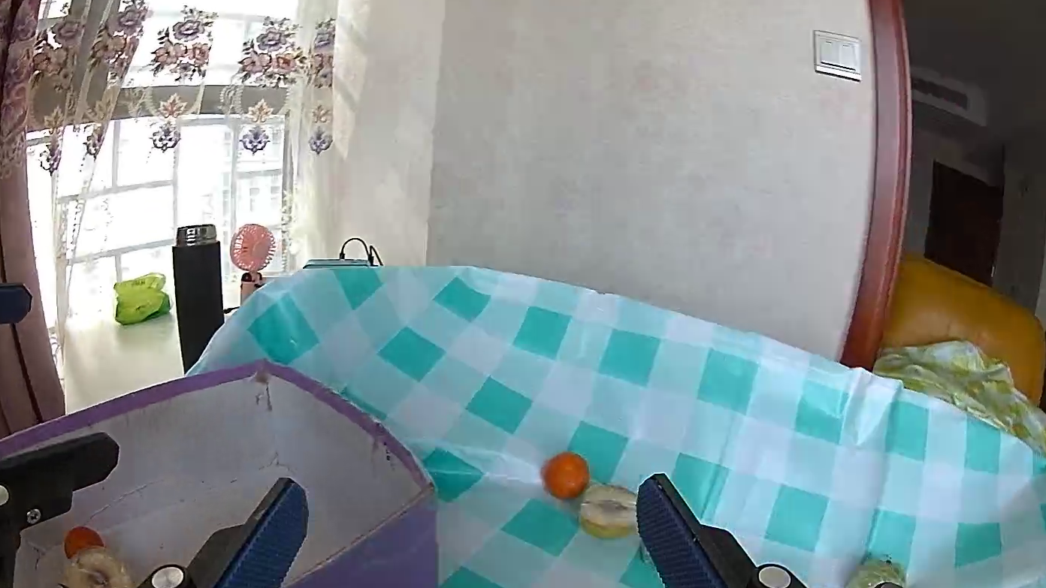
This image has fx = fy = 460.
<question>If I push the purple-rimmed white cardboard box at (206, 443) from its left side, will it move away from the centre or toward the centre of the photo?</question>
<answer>toward the centre</answer>
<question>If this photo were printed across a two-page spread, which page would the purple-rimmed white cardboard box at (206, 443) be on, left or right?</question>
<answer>left</answer>
